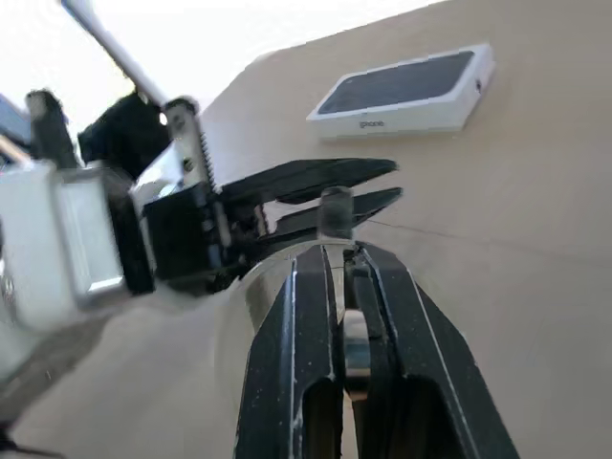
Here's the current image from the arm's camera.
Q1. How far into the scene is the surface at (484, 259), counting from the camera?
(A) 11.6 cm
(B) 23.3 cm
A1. B

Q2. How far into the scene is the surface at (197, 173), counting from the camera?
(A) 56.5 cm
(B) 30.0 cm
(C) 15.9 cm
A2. C

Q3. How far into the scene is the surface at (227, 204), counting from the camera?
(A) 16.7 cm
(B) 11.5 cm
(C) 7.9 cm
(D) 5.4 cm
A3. A

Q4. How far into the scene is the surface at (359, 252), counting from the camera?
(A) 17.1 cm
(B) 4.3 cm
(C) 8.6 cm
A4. C

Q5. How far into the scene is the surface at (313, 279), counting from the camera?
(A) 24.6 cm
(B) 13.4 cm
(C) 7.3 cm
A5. C

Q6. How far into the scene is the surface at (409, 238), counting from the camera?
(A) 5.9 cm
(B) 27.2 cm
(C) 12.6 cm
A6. B

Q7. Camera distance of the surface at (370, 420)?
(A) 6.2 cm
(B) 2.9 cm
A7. A

